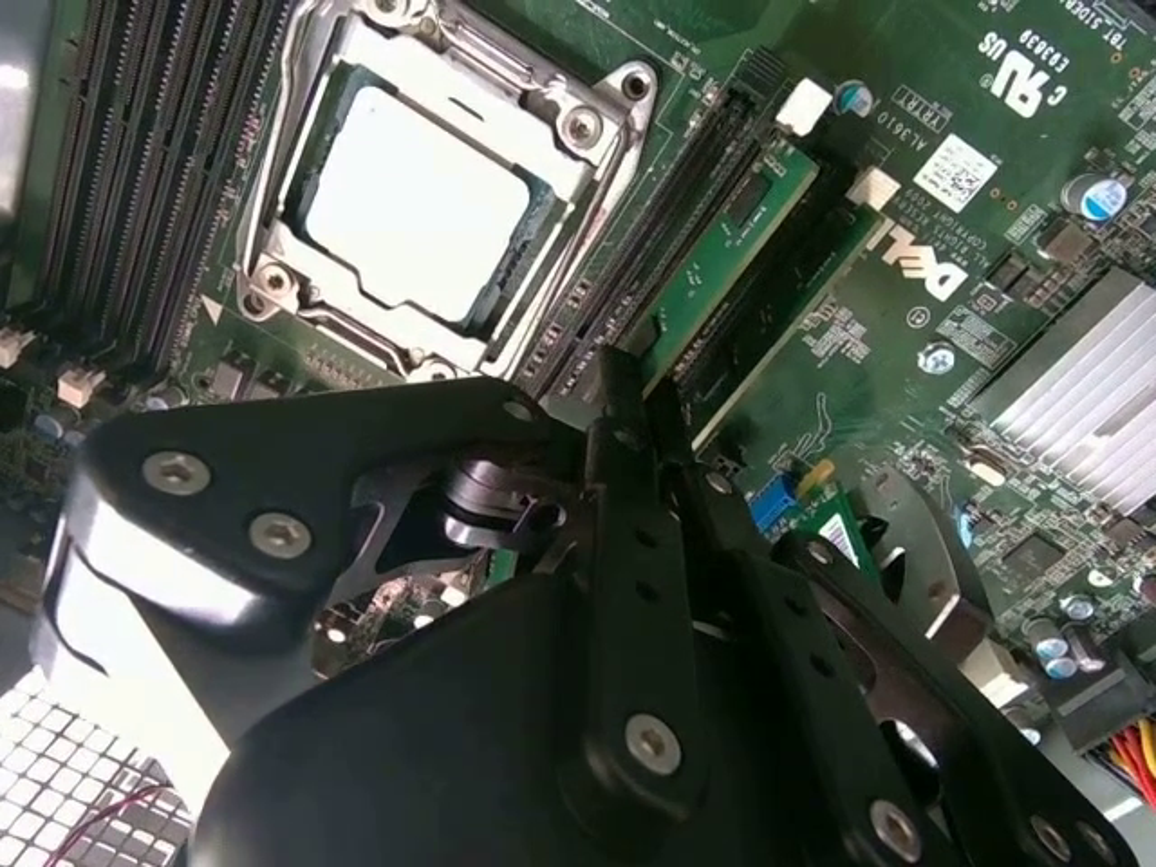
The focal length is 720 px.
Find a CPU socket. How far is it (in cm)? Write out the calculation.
Pixel: (443, 176)
Edge pixels: (271, 138), (594, 242)
Span in the image = √((594 - 271)² + (242 - 138)²) = 339 px
True span ≈ 7.7 cm
Distance from the camera = focal length × true span / span in the image = 720 × 7.7 / 339 = 16.4 cm
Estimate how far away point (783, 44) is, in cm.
14.3
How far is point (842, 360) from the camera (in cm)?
17.2
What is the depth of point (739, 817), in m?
0.068
